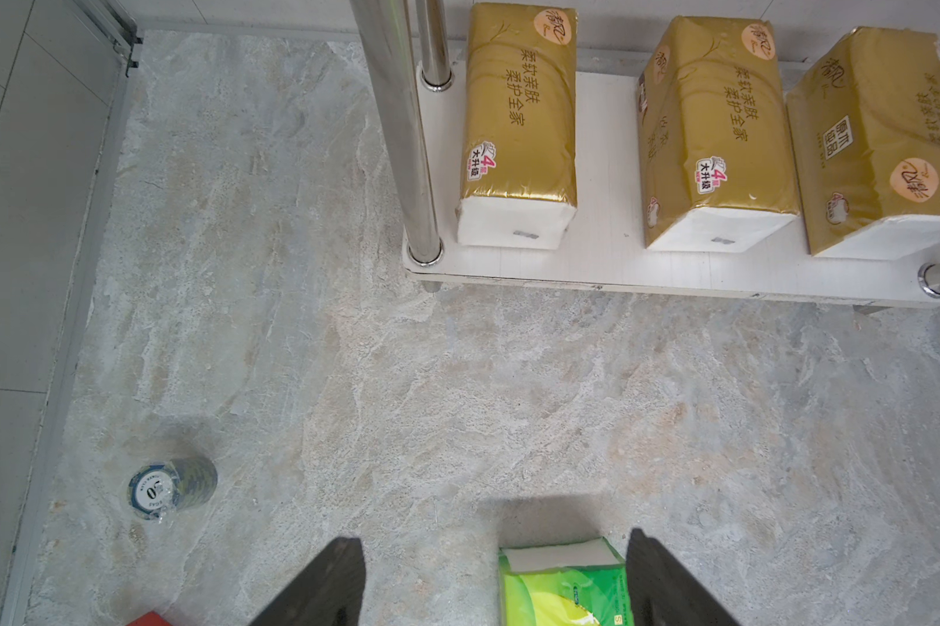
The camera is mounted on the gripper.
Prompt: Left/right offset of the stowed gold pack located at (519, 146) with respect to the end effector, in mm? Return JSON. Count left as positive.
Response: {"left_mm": -14}

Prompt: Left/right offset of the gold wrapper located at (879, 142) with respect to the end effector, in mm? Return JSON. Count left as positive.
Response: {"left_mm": -279}

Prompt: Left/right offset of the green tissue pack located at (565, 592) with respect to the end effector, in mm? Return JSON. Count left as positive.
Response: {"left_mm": -48}

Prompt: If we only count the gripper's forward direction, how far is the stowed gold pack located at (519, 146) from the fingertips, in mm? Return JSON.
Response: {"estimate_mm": 220}

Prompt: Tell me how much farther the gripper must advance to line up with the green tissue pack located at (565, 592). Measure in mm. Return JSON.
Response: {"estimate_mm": 106}

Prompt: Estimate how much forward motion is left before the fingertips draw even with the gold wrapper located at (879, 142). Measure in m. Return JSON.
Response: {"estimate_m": 0.250}

